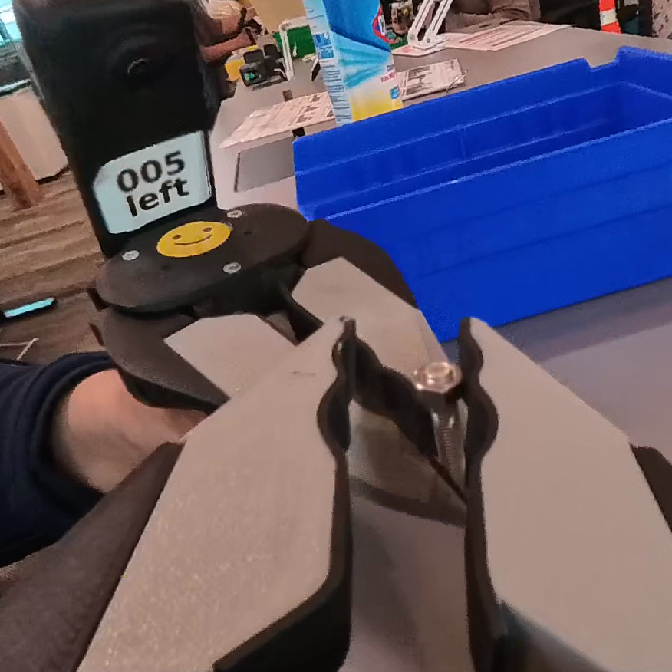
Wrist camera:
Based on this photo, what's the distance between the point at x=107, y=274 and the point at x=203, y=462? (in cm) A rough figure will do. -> It's about 14 cm.
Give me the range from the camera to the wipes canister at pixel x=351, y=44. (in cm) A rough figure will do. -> 71 cm, roughly.
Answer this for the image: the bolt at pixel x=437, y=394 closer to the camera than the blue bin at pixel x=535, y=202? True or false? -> true
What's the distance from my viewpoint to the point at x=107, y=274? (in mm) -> It's about 218 mm away.
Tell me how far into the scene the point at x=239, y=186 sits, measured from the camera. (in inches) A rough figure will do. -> I'd estimate 35 in.
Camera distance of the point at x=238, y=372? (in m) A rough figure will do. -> Depth: 0.17 m.
